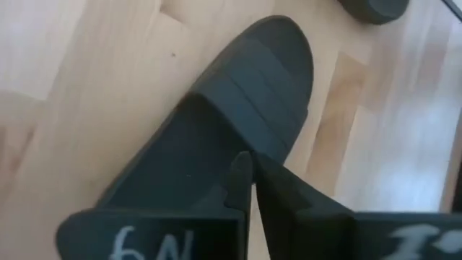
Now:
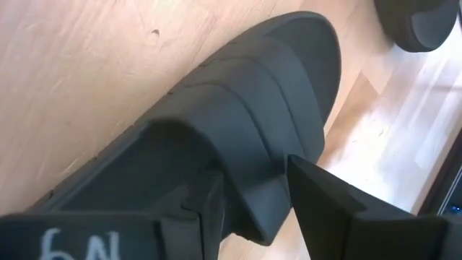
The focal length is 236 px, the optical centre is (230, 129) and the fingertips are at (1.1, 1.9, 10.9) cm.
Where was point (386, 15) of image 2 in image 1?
[348, 3]
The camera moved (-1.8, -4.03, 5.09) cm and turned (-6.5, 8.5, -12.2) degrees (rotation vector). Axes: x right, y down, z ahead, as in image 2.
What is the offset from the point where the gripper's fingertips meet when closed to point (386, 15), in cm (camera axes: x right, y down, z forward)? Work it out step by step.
Same point in image 1: (348, 3)
Lens distortion: small
With the camera's turn undone = (348, 3) rotated by (6.5, -8.5, 12.2) degrees = (339, 2)
Parallax in x = 339 - 386 = -47 px
Pixels from centre = 339 - 230 = 109 px
Depth = (focal length · move right - pixels from centre · move ahead) / parallax = (236 · (-1.8) - 109 · 5.09) / (-47) = (-424.8 - 554.81) / (-47) = -979.61 / (-47) = 20.8 cm
Right of the camera ≈ 14.0 cm
Down from the camera ≈ -10.2 cm
Offset = (right, down, depth) - fingertips = (14.0, -10.2, 20.8) - (1.1, 1.9, 10.9) = (12.9, -12.1, 9.9) cm
Would the fingertips close on that exact spot? no
